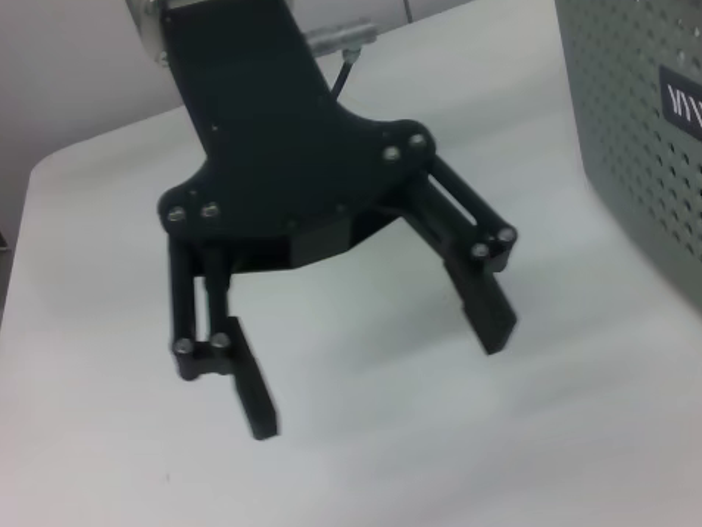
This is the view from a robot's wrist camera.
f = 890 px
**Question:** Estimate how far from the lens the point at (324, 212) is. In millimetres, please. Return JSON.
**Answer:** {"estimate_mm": 263}

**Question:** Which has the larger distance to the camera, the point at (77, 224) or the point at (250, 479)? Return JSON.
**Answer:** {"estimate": "point at (77, 224)"}

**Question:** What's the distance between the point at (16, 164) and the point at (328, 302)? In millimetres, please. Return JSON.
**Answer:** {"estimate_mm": 424}

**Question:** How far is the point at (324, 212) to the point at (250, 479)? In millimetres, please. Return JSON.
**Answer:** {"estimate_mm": 151}

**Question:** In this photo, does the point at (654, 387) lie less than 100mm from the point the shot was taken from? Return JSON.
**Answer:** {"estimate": false}

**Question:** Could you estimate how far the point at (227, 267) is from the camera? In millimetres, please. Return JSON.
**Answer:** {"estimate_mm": 269}

